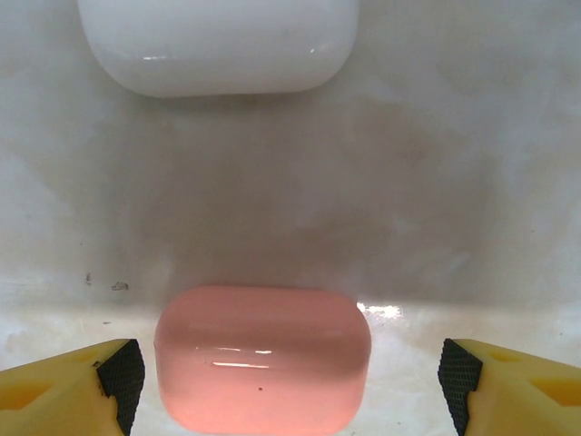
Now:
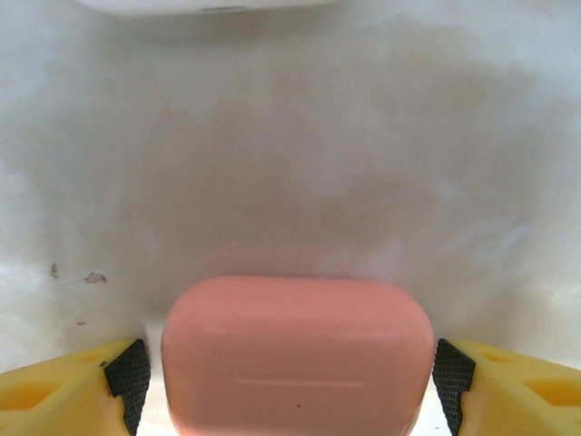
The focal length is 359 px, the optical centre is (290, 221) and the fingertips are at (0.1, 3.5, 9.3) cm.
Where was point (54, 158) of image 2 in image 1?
[94, 192]
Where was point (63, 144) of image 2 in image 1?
[101, 182]
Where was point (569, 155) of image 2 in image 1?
[498, 199]
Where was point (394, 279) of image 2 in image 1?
[359, 292]
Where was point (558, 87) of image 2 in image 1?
[484, 148]
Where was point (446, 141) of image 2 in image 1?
[399, 187]
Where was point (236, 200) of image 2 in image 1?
[233, 228]
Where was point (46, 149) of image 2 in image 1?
[89, 185]
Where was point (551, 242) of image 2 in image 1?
[487, 267]
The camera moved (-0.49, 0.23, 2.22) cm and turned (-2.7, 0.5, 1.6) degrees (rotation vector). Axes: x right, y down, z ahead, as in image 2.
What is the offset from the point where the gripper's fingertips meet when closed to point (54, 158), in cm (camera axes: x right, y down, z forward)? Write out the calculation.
In image 1: (94, 192)
Lens distortion: small
With the camera's turn undone = (94, 192) rotated by (2.7, -0.5, -1.6) degrees = (88, 180)
Parallax in x = 88 - 54 = 34 px
Pixels from centre = 88 - 290 = -202 px
Depth = (focal length · move right - pixels from centre · move ahead) / parallax = (359 · (-0.49) - (-202) · 2.22) / 34 = (-175.91 - (-448.44)) / 34 = 272.53 / 34 = 8.0 cm
Right of the camera = (x - centre x) · depth / focal length = (54 - 290) · 8.0 / 359 = -5.3 cm
Down from the camera = (y - centre y) · depth / focal length = (158 - 221) · 8.0 / 359 = -1.4 cm
Offset = (right, down, depth) - fingertips = (-5.3, -1.4, 8.0) - (0.1, 3.5, 9.3) = (-5.4, -4.9, -1.3) cm
Between the fingers? no
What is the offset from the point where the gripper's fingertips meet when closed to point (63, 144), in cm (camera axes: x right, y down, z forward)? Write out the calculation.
In image 1: (101, 182)
Lens distortion: small
With the camera's turn undone = (101, 182) rotated by (2.7, -0.5, -1.6) degrees = (95, 170)
Parallax in x = 95 - 63 = 32 px
Pixels from centre = 95 - 290 = -195 px
Depth = (focal length · move right - pixels from centre · move ahead) / parallax = (359 · (-0.49) - (-195) · 2.22) / 32 = (-175.91 - (-432.9)) / 32 = 256.99 / 32 = 8.0 cm
Right of the camera = (x - centre x) · depth / focal length = (63 - 290) · 8.0 / 359 = -5.1 cm
Down from the camera = (y - centre y) · depth / focal length = (144 - 221) · 8.0 / 359 = -1.7 cm
Offset = (right, down, depth) - fingertips = (-5.1, -1.7, 8.0) - (0.1, 3.5, 9.3) = (-5.2, -5.2, -1.3) cm
Between the fingers? no
